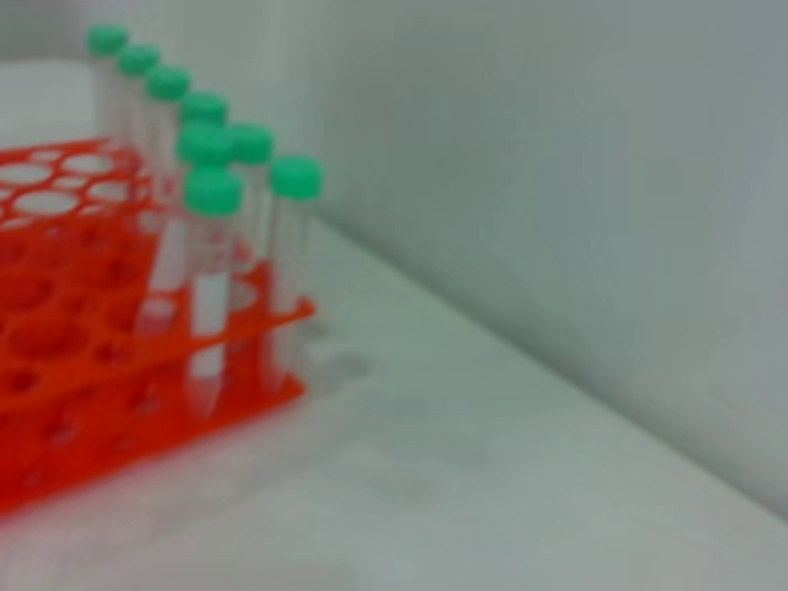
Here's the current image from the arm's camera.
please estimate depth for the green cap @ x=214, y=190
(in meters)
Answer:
0.271 m
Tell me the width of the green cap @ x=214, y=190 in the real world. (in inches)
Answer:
0.8 in
